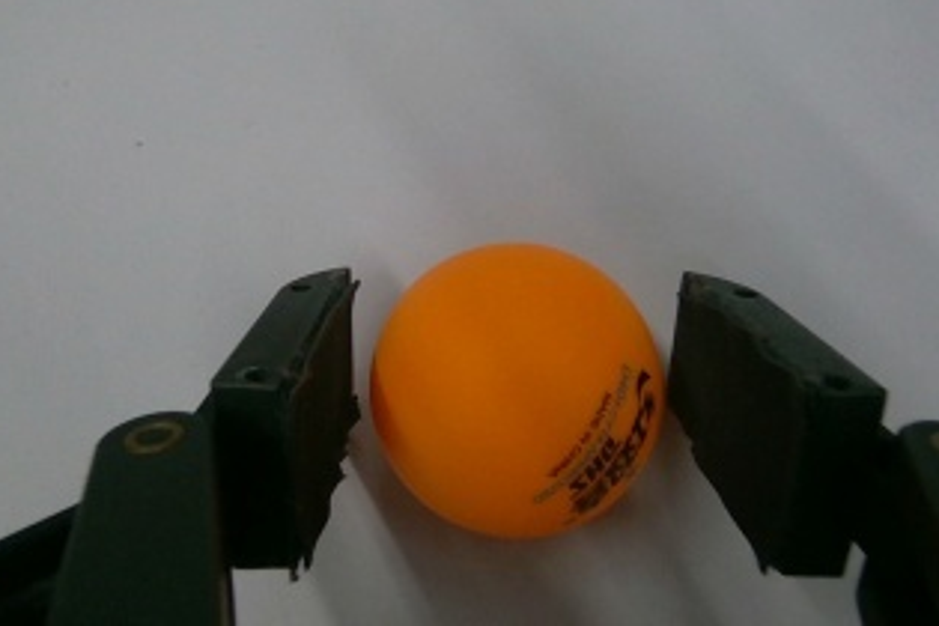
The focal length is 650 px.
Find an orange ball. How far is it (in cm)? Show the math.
Location: (517, 383)
Endpoints: (517, 245), (517, 535)
Apparent size = 535 - 245 = 290 px
Actual size: about 3.6 cm
Depth = focal length * actual size / apparent size = 650 * 3.6 / 290 = 8.1 cm
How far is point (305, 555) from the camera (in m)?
0.069
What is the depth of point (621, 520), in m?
0.102
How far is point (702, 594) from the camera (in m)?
0.098
